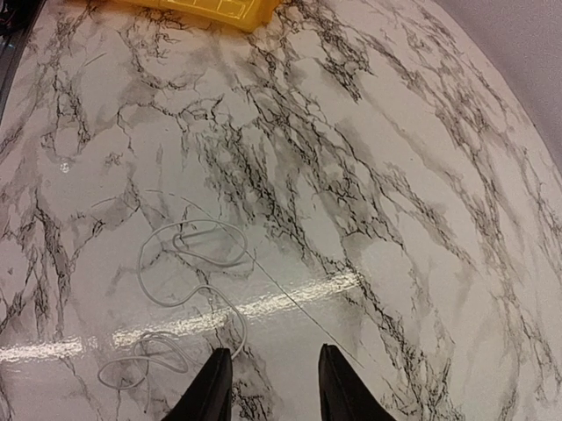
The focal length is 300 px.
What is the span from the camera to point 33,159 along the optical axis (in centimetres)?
22.1

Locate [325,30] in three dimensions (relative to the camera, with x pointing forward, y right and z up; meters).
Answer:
(0.330, 0.064, 0.222)

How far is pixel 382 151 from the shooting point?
26.6 centimetres

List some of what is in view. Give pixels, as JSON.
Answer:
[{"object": "very thin dark wire", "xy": [303, 310]}]

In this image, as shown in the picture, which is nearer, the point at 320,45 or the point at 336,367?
the point at 336,367

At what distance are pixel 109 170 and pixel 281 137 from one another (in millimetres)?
150

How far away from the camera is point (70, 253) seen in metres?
0.197

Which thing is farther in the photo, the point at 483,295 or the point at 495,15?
the point at 495,15

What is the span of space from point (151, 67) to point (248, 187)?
0.173 metres

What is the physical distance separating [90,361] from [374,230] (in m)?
0.241

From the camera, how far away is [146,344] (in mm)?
182

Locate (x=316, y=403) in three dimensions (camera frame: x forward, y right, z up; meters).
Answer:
(0.180, 0.030, -0.137)

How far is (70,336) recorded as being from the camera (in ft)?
0.570

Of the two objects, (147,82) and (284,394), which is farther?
(147,82)

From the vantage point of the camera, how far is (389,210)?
0.244 metres

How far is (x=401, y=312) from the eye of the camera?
212 mm

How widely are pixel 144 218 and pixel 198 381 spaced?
170 mm

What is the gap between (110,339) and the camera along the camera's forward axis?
17.9cm
